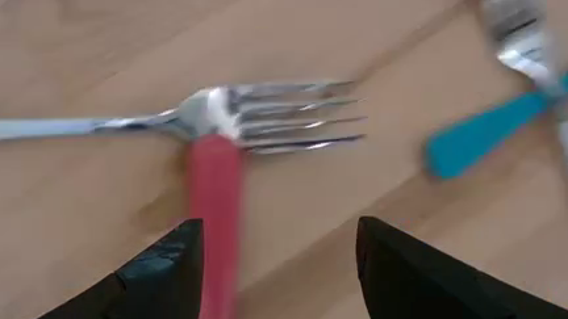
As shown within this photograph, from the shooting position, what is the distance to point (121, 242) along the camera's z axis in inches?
6.20

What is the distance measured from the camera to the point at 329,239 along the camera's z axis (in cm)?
17.6

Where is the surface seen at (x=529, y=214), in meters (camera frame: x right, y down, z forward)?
(0.105, 0.024, 0.196)

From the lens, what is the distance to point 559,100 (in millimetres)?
195

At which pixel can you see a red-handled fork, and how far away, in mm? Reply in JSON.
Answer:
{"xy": [212, 206], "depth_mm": 159}

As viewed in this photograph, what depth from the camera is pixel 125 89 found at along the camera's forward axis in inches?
6.06

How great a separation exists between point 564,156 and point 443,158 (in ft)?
0.185

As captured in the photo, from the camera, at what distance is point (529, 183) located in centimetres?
19.5

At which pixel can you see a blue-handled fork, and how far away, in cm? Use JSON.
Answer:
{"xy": [506, 121], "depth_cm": 19.0}

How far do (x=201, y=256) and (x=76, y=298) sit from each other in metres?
0.037

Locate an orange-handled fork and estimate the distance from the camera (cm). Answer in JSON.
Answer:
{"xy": [8, 131], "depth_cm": 14.5}

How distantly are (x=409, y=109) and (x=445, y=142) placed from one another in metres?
0.020

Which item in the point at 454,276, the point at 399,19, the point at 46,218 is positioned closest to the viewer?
the point at 454,276

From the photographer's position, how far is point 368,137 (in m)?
0.177

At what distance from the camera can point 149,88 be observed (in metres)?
0.156

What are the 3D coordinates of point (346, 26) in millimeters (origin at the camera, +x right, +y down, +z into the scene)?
(24, -52, 172)

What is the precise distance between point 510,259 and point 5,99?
0.706ft

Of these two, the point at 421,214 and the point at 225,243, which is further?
the point at 421,214

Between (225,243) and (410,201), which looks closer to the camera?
(225,243)

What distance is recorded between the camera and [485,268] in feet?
0.633
